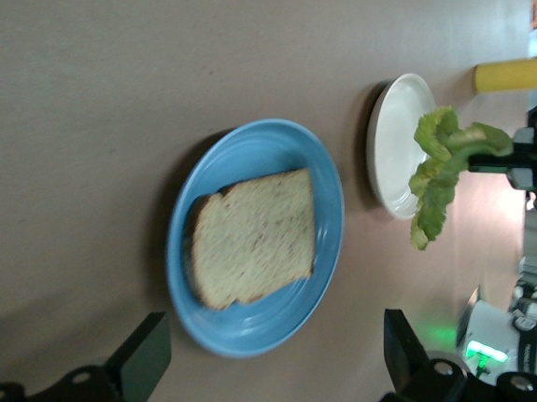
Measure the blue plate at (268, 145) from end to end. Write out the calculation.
True span ≈ 20.1 cm
Opposite edges: (230, 357), (278, 120)
Span in pixels = √((278 - 230)² + (357 - 120)²) = 242 px
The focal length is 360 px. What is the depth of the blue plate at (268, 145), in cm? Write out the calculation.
Depth = focal length × true span / span in pixels = 360 × 20.1 / 242 = 29.9 cm
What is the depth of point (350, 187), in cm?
45.0
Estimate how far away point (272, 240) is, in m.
0.32
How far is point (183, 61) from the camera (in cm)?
26.6
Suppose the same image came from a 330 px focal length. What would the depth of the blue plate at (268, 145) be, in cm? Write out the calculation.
Depth = focal length × true span / span in pixels = 330 × 20.1 / 242 = 27.4 cm
